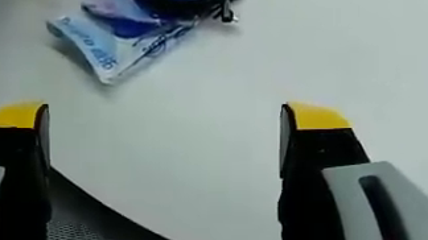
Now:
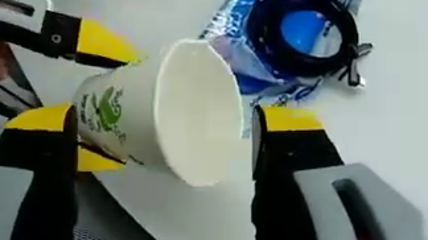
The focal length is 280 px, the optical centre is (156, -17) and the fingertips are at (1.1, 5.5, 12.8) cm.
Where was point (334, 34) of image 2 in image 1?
out of view
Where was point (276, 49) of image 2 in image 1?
out of view
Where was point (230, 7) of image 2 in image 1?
out of view
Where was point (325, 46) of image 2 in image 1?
out of view
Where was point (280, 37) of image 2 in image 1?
out of view
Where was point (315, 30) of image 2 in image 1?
out of view
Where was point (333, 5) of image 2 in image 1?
out of view
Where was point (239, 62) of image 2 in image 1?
[121, 10]
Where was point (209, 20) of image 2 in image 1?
out of view
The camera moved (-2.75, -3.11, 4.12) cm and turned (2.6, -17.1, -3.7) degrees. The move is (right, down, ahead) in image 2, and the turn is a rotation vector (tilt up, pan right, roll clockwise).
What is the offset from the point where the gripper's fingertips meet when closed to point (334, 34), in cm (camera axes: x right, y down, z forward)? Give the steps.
In image 1: out of view, so can't triangulate
Depth by eye ≈ 22.6 cm
Right of the camera ≈ 17.2 cm
Down from the camera ≈ 5.0 cm
From the fingertips = (right, down, depth) - fingertips = (17.2, 5.0, 22.6) - (1.1, 5.5, 12.8) = (16.1, -0.5, 9.8) cm
If I closed now, would that point be between the fingertips? no
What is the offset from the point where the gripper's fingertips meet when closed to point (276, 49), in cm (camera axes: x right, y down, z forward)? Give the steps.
In image 1: out of view, so can't triangulate
Depth by eye ≈ 22.0 cm
Right of the camera ≈ 10.4 cm
Down from the camera ≈ 5.7 cm
From the fingertips = (right, down, depth) - fingertips = (10.4, 5.7, 22.0) - (1.1, 5.5, 12.8) = (9.3, 0.2, 9.2) cm
If I closed now, would that point be between the fingertips? no
